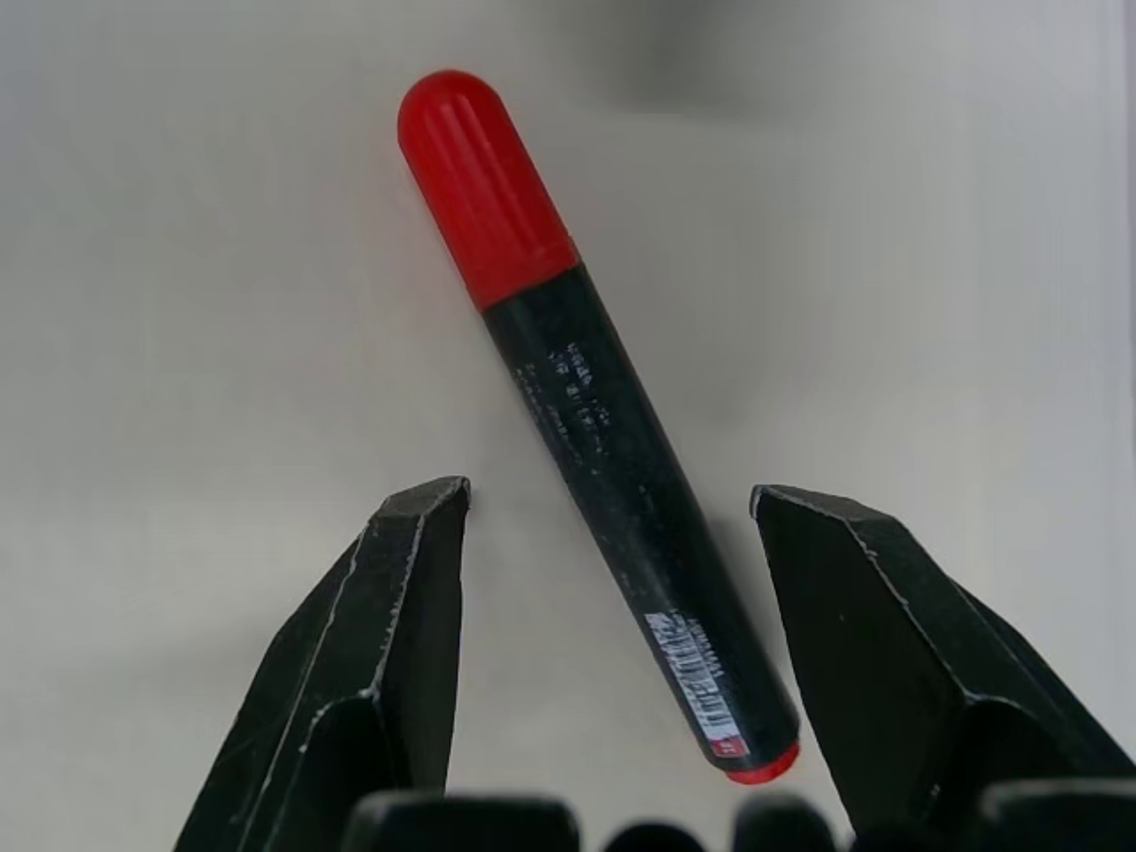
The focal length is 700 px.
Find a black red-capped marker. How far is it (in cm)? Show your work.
Pixel: (586, 416)
Edge pixels: (426, 78), (775, 776)
Span in pixels = sqrt((775 - 426)^2 + (776 - 78)^2) = 780 px
True span: about 12.6 cm
Distance = focal length * true span / span in pixels = 700 * 12.6 / 780 = 11.3 cm
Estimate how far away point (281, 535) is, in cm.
10.7
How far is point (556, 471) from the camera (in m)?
0.121
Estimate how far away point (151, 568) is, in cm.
10.2
